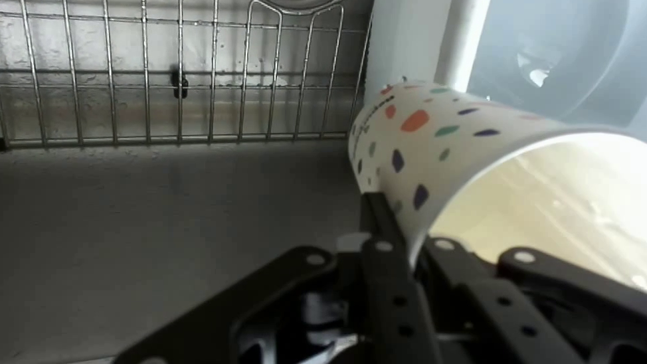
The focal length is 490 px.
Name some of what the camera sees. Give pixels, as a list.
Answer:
- wire rack (143, 21)

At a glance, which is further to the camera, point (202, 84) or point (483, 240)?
point (202, 84)

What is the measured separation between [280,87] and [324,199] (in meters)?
0.113

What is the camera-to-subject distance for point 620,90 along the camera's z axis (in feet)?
1.626

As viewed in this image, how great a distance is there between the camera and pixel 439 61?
0.884 ft

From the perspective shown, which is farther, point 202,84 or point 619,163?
point 202,84

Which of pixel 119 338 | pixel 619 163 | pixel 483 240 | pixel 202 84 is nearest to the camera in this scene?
pixel 619 163

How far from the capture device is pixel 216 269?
1.129 feet

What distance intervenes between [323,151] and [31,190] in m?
0.260

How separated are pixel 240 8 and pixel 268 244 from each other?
7.68 inches

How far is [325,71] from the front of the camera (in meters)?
0.459

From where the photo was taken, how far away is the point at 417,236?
13.4 cm

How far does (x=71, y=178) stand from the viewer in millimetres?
385

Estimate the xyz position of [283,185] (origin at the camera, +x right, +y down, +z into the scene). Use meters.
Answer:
(-0.036, 0.003, 0.433)

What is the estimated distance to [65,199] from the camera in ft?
1.201

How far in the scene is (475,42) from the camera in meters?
0.254

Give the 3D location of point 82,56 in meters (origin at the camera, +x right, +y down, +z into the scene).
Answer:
(-0.192, -0.099, 0.373)

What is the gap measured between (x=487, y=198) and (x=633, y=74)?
1.230 feet
